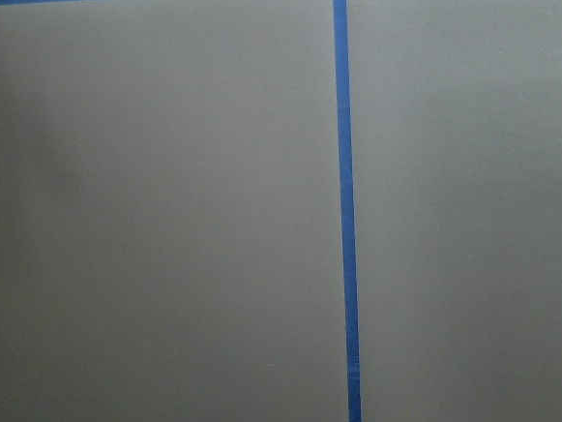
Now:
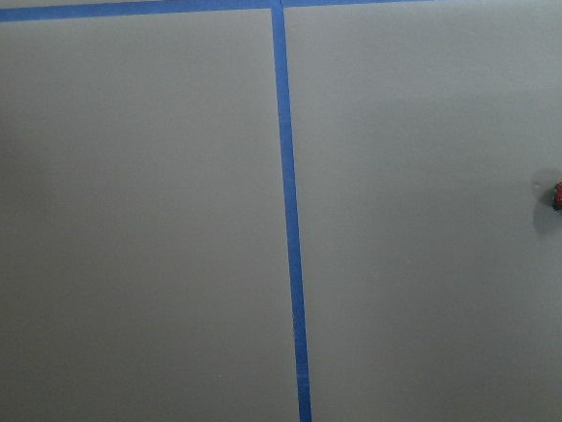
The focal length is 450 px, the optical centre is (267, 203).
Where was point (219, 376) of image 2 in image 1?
[268, 366]
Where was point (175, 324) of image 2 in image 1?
[225, 312]
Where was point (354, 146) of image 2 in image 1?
[416, 134]
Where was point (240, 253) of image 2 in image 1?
[293, 242]
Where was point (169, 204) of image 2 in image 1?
[222, 190]
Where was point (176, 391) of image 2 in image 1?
[225, 379]
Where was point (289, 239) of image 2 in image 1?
[344, 229]
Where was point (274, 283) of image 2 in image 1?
[327, 274]
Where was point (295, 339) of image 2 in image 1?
[347, 332]
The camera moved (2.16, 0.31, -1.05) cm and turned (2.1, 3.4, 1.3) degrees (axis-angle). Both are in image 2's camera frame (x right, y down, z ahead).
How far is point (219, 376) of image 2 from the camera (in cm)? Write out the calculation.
Match in image 1: (268, 366)
Lens distortion: small
Corrected for the turn = (268, 366) rotated by (-2.1, -3.4, -1.3) degrees = (245, 385)
Parallax in x = 245 − 219 = 26 px
Pixels from centre = 245 − 267 = -22 px
Depth = (focal length × move right − pixels from centre × move ahead) ÷ parallax = (450 × 2.16 − (-22) × (-1.05)) ÷ 26 = (972 − 23.1) ÷ 26 = 948.9 ÷ 26 = 36.5 cm
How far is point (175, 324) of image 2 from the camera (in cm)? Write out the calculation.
Match in image 1: (225, 312)
Lens distortion: small
Corrected for the turn = (225, 312) rotated by (-2.1, -3.4, -1.3) degrees = (200, 332)
Parallax in x = 200 − 175 = 25 px
Pixels from centre = 200 − 267 = -67 px
Depth = (focal length × move right − pixels from centre × move ahead) ÷ parallax = (450 × 2.16 − (-67) × (-1.05)) ÷ 25 = (972 − 70.35) ÷ 25 = 901.65 ÷ 25 = 36.1 cm
